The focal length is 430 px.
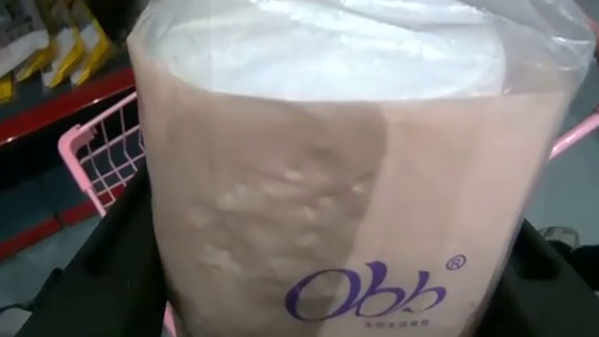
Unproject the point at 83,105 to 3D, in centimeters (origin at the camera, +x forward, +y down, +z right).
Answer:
(80.9, -12.1, -41.9)

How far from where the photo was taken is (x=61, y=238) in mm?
1111

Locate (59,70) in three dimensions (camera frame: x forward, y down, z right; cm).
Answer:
(76.4, -18.1, -44.2)

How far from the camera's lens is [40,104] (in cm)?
77.0

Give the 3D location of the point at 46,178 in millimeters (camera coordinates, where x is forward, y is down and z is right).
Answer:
(1087, 27, -663)

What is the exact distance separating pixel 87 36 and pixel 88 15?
0.171 ft

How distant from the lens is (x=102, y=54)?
0.78 metres

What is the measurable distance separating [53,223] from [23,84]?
45.4 centimetres

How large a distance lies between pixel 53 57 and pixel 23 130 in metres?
0.15

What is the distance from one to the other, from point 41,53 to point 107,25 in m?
0.13

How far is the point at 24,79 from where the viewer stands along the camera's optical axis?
764 millimetres

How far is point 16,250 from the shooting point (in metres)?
1.06

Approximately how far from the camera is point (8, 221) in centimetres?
104.8

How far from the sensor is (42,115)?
2.549ft

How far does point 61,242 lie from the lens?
3.641ft

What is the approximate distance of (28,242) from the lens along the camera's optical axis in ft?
3.52
